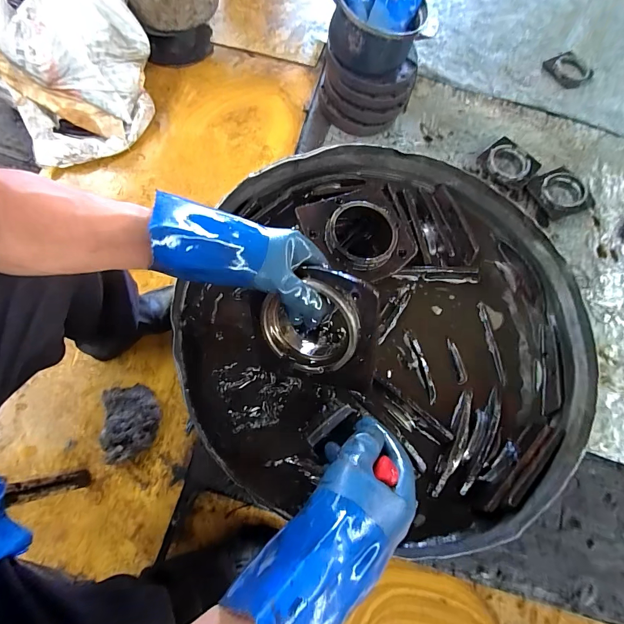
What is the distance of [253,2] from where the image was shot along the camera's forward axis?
4.541ft

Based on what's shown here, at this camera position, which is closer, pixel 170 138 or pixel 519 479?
pixel 519 479

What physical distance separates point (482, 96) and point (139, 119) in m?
1.081

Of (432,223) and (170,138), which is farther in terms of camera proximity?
(170,138)

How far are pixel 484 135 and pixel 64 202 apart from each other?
126.5cm

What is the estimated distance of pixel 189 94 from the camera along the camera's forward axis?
45.33 inches

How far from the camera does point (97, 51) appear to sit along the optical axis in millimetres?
978

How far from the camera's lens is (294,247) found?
0.405m

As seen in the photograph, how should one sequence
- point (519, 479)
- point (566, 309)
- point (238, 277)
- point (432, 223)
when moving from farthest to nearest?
point (432, 223) > point (566, 309) > point (519, 479) > point (238, 277)

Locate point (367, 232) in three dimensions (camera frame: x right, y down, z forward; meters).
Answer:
(0.088, -0.132, 0.622)

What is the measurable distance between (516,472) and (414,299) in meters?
0.269

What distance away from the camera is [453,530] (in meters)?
0.470

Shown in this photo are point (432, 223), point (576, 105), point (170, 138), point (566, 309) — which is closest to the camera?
point (566, 309)

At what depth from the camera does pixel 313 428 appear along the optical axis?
1.514 ft

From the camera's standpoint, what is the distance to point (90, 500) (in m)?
0.721

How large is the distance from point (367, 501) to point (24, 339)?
441mm

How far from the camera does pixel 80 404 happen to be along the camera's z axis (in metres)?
0.787

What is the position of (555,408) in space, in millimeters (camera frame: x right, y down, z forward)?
(333, 136, 529)

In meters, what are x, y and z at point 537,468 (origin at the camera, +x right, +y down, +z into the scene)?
(0.280, 0.198, 0.474)

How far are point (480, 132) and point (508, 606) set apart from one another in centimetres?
127.0

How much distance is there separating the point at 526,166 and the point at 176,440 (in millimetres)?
1243

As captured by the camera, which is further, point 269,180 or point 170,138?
point 170,138

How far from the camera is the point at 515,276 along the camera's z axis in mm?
629
